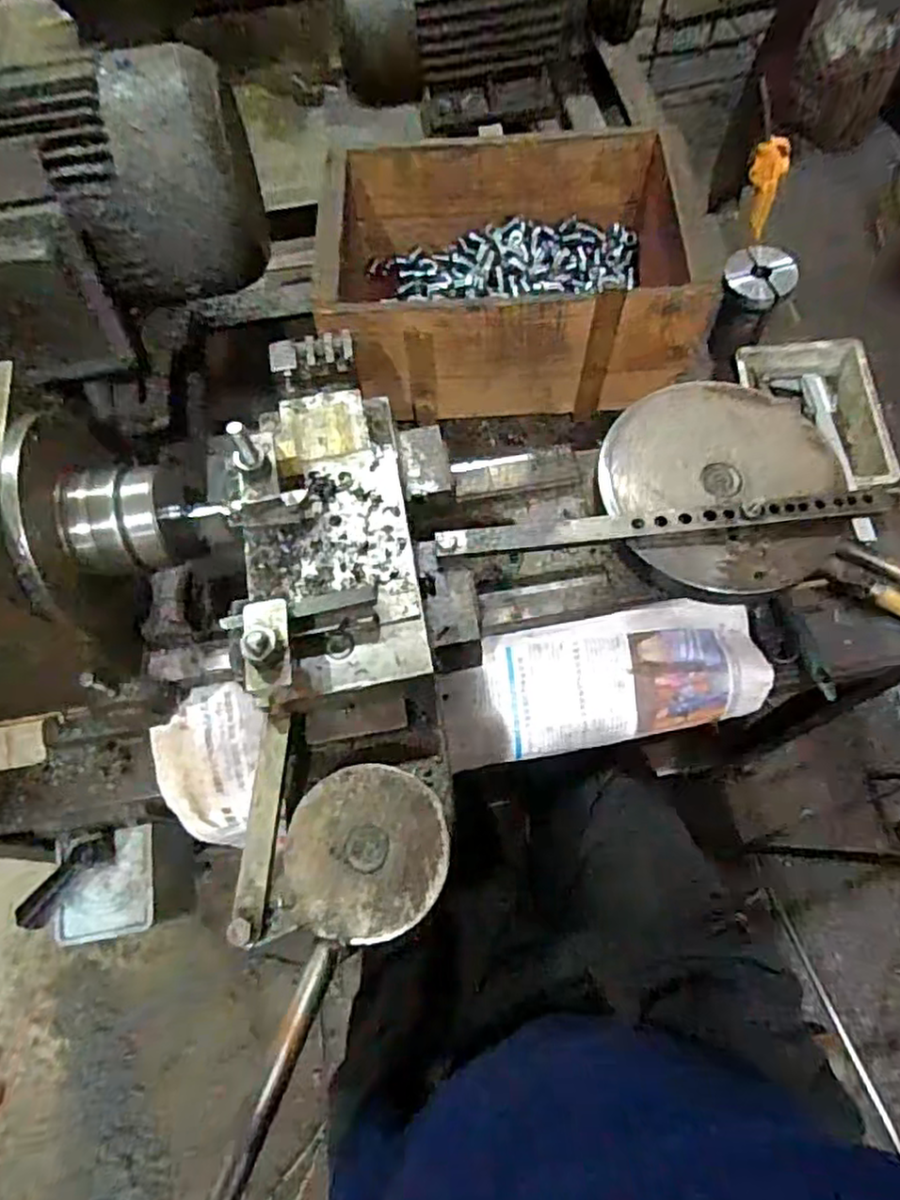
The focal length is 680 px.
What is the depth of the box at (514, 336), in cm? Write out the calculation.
Edge pixels: (314, 277), (718, 277)
Physical span ≈ 42.8 cm
Span in the image = 718 - 314 = 404 px
Depth = focal length × physical span / span in the image = 680 × 42.8 / 404 = 72.0 cm
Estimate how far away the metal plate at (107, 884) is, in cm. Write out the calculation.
Edge pixels: (117, 829), (117, 939)
Physical span ≈ 10.0 cm
Span in the image = 939 - 829 = 110 px
Depth = focal length × physical span / span in the image = 680 × 10.0 / 110 = 61.8 cm
